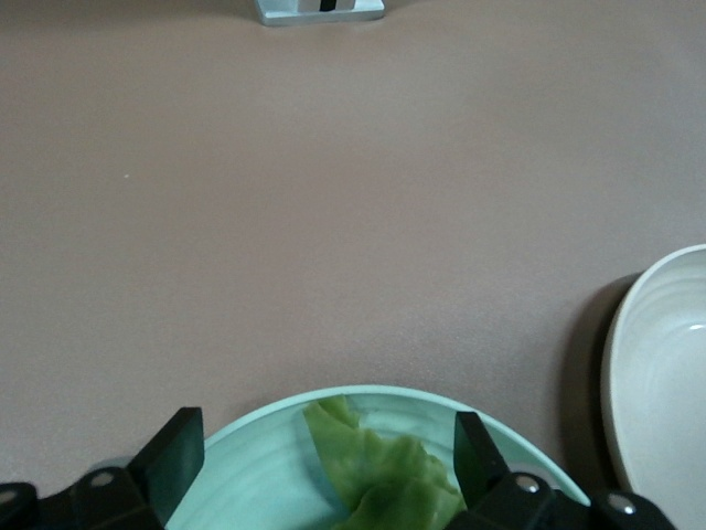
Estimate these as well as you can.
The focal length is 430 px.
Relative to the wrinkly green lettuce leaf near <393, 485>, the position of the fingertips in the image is higher.
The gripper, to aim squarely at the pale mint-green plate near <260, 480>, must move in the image down.
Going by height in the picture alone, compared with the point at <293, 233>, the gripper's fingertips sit lower.
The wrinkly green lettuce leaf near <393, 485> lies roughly 3 cm from the fingertips.
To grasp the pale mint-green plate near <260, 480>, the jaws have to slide left.
